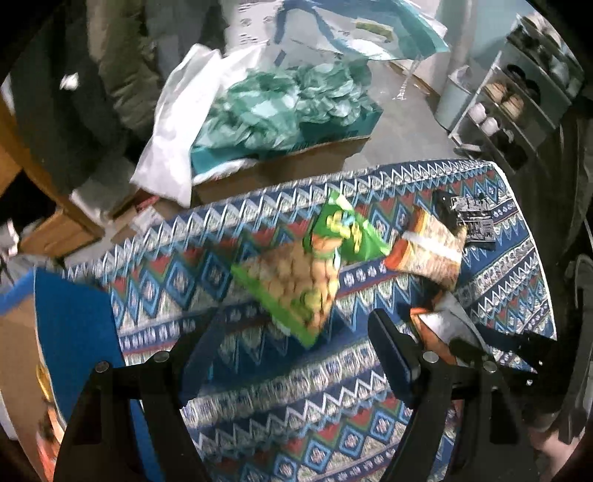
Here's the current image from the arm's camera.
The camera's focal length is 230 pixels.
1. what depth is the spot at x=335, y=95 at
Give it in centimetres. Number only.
25.9
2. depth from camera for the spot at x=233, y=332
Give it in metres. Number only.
0.190
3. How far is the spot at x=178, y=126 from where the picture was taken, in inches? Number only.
10.1
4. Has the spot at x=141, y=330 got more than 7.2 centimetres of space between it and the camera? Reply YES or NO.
YES
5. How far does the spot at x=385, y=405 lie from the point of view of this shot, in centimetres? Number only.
18.1
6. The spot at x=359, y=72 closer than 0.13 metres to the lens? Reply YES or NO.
NO
